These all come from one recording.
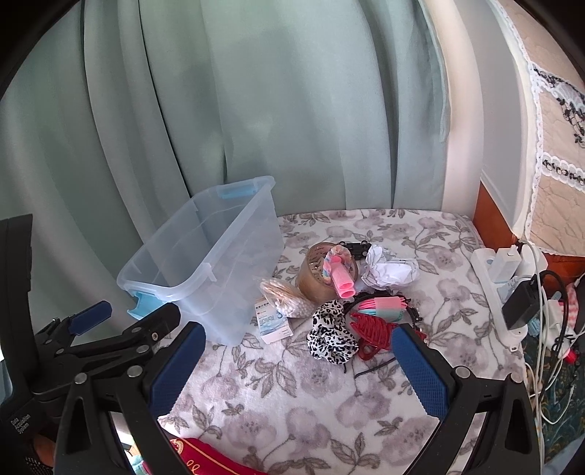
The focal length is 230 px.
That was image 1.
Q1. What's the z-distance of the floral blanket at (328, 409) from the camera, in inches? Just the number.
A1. 8.8

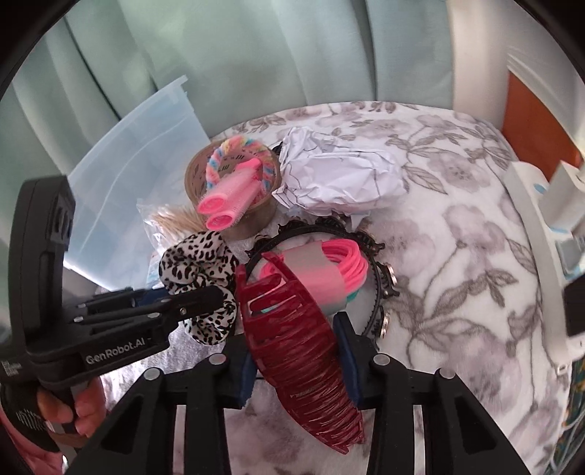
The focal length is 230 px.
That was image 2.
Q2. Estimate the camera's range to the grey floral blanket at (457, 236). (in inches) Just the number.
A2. 5.5

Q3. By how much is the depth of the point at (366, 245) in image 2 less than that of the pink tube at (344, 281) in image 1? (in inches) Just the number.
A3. 4.5

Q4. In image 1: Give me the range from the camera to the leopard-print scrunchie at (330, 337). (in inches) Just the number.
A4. 10.1

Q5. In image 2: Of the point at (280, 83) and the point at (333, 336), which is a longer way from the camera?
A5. point at (280, 83)

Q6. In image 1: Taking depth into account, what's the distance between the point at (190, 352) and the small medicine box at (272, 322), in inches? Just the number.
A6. 9.4

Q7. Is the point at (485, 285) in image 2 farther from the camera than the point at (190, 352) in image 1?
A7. yes

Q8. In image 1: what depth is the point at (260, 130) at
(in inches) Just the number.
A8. 15.3

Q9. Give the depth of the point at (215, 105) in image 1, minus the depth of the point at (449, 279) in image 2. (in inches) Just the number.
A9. 10.0

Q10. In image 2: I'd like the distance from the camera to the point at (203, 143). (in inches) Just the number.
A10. 11.1

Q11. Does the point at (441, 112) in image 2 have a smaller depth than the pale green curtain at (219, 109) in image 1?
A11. yes

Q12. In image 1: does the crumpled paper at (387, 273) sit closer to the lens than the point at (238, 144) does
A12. yes

